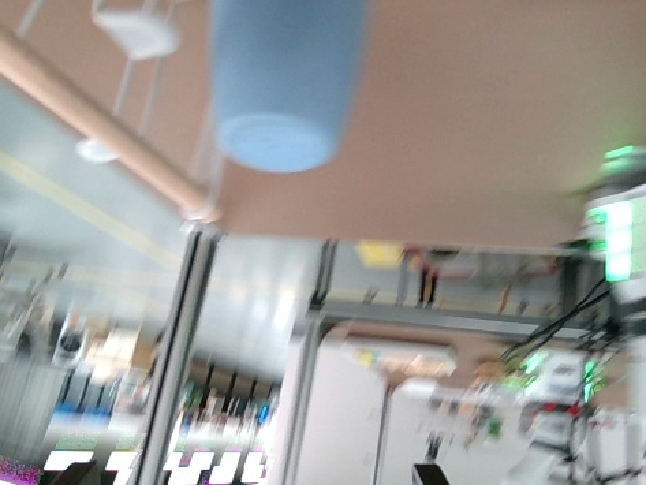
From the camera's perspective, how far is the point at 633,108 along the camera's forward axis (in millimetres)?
419

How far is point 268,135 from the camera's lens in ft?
0.767

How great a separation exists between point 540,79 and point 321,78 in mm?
240

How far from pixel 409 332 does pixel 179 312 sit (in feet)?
2.381

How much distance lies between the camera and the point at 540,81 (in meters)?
0.405

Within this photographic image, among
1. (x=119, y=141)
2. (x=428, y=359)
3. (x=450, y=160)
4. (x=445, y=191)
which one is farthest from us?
(x=428, y=359)

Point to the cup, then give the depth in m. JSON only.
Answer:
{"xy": [286, 51], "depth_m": 0.230}

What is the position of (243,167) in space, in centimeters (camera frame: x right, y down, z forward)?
(-9.4, -8.8, 62.6)

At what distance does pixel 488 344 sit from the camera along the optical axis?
53.12 inches

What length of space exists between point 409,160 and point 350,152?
60 millimetres

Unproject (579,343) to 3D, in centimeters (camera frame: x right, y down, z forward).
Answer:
(58.6, 23.2, 122.9)

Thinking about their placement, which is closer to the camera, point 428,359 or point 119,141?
point 119,141

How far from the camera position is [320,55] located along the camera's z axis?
234 millimetres

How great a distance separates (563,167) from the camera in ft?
1.683

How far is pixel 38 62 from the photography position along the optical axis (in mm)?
192

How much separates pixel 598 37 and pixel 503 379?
1.229 meters

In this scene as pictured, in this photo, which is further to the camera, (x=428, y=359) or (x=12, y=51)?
(x=428, y=359)

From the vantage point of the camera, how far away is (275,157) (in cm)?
24.3
